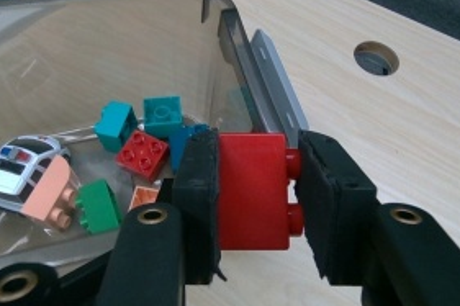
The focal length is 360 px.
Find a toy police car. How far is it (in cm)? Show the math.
Position in the image: (23, 157)
Edge pixels: (1, 147), (35, 182)
Apparent span = √((35 - 1)² + (182 - 147)²) = 49 px
Real span ≈ 3.5 cm
Distance = focal length · real span / apparent span = 360 · 3.5 / 49 = 25.7 cm
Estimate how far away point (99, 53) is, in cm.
26.3
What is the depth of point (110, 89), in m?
0.298
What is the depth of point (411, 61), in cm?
38.9
